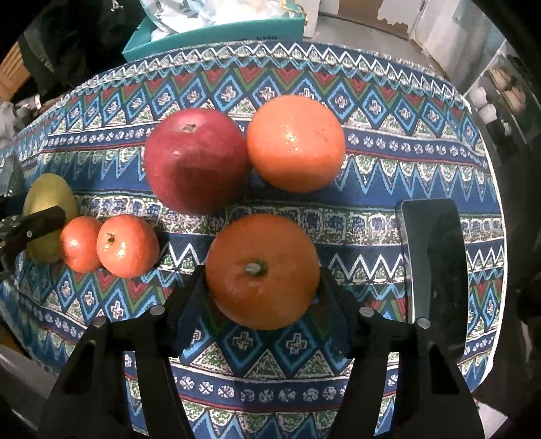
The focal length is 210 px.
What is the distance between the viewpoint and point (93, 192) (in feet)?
0.510

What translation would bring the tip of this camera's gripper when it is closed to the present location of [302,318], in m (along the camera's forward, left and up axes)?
(0.000, -0.027, -0.032)

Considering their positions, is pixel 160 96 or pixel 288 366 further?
pixel 160 96

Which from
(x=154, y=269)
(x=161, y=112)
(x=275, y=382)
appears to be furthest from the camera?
(x=161, y=112)

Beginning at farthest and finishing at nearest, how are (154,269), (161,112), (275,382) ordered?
(161,112) → (154,269) → (275,382)

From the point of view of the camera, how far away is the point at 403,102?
0.158 m

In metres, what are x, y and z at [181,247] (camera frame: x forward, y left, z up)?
(0.147, 0.060, -0.022)

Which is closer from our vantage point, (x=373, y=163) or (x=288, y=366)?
(x=288, y=366)

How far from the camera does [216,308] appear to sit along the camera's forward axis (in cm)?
13.3

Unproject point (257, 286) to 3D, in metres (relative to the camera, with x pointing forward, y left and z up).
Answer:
(0.089, 0.002, -0.030)

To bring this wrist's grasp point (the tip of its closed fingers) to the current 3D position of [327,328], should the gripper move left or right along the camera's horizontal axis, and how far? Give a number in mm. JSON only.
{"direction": "right", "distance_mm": 45}

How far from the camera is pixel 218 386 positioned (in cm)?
10.8

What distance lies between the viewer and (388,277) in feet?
0.442

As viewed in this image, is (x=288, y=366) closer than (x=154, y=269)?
Yes

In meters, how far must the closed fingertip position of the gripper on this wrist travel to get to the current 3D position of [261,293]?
0.040

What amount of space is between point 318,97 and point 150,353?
21.6 cm

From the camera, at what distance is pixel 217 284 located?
3.77 inches

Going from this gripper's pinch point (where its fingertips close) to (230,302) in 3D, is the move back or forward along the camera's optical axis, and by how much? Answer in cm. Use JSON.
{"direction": "back", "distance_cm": 3.6}

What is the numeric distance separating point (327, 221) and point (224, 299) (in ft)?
0.308

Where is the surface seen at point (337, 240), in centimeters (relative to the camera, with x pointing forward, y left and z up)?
(14.5, -5.6, -1.6)

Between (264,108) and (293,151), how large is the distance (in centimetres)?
3.6

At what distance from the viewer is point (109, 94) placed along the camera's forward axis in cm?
17.1

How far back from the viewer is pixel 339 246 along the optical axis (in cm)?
14.4

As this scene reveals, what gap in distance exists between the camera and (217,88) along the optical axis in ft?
0.562

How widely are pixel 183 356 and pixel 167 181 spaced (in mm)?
120

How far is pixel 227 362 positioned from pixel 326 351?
6.9 cm

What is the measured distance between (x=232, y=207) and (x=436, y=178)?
0.191 metres
